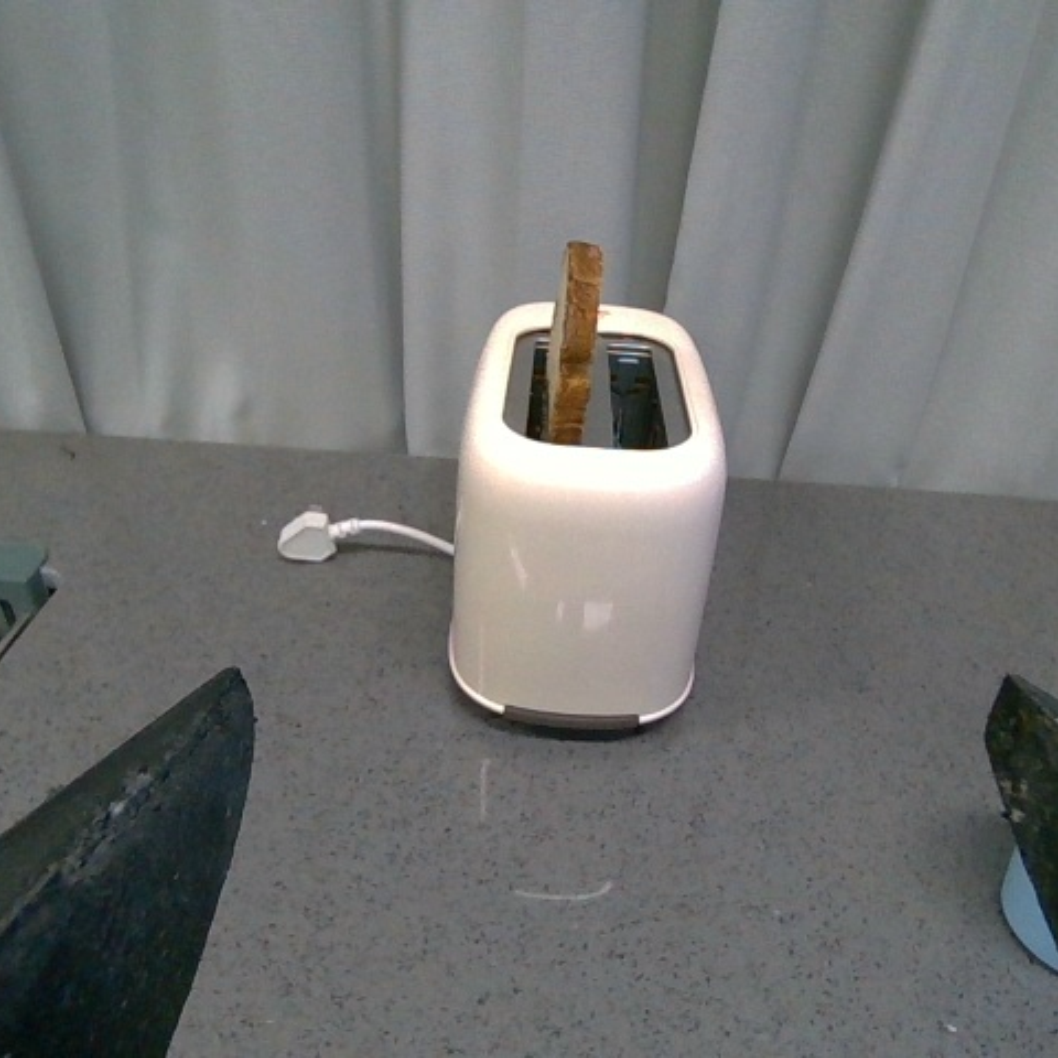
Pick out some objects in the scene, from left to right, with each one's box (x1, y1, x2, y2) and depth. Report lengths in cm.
white power plug: [278, 507, 454, 562]; 59.7 cm
white toaster: [447, 302, 725, 730]; 41.4 cm
brown bread slice: [544, 242, 602, 445]; 38.5 cm

